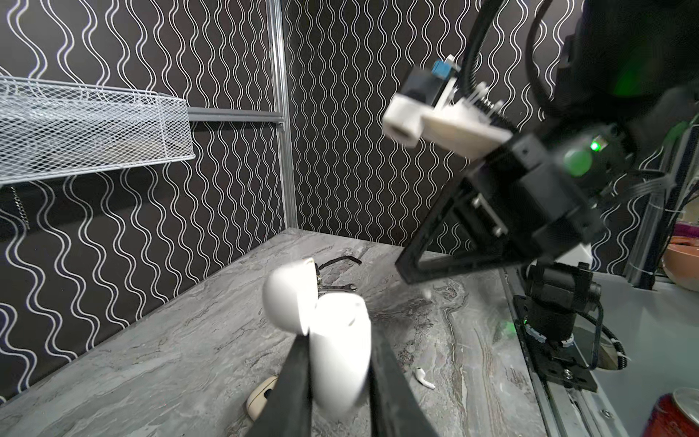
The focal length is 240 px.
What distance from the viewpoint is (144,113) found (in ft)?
1.342

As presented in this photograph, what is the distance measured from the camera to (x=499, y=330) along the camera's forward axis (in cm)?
47.1

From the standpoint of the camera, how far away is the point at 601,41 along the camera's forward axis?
13.2 cm

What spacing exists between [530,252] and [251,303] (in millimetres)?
561

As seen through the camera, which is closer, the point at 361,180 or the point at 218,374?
the point at 218,374

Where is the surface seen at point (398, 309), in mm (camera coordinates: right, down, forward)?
(118, 209, 533)

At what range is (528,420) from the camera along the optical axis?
1.078 ft

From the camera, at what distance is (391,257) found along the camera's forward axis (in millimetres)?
744

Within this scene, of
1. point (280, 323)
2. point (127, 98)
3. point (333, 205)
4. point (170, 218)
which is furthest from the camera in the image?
point (333, 205)

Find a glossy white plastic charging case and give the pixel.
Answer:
(343,314)

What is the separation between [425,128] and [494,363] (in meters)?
0.420

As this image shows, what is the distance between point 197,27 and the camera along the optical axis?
2.054 ft

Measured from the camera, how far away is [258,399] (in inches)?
13.30

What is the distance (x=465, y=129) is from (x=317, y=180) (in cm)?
80.7

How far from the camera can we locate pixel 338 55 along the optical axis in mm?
788

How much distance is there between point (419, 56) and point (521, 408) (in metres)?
0.733

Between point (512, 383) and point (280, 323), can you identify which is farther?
point (512, 383)

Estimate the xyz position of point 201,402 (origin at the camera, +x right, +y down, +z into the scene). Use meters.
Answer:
(-0.210, 0.269, 0.359)
